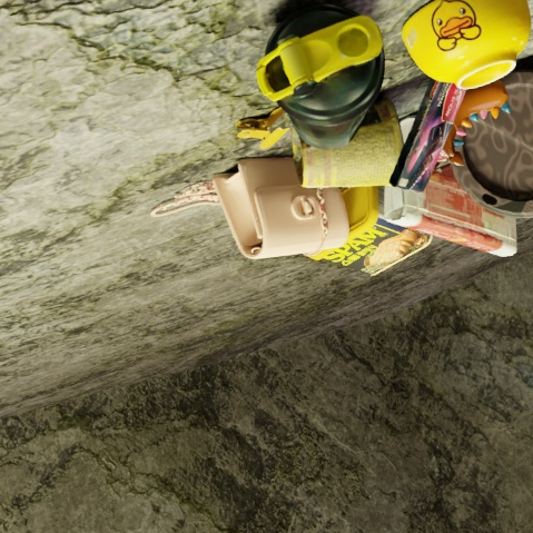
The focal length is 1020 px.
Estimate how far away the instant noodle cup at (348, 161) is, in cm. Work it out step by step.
Edge pixels: (293, 143), (403, 143)
Physical span ≈ 11.8 cm
Span in pixels = 403 − 293 = 110 px
Depth = focal length × physical span / span in pixels = 1020 × 11.8 / 110 = 109.4 cm
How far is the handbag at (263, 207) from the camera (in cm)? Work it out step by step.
Edge pixels: (152, 212), (345, 204)
Physical span ≈ 23.5 cm
Span in pixels = √((345 − 152)² + (212 − 204)²) = 193 px
Depth = focal length × physical span / span in pixels = 1020 × 23.5 / 193 = 124.2 cm
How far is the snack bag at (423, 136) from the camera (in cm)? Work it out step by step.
Edge pixels: (449, 83), (408, 189)
Physical span ≈ 11.7 cm
Span in pixels = √((449 − 408)² + (189 − 83)²) = 114 px
Depth = focal length × physical span / span in pixels = 1020 × 11.7 / 114 = 104.7 cm
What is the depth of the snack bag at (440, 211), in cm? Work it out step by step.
Edge pixels: (382, 189), (516, 231)
Physical span ≈ 17.7 cm
Span in pixels = √((516 − 382)² + (231 − 189)²) = 140 px
Depth = focal length × physical span / span in pixels = 1020 × 17.7 / 140 = 129.0 cm
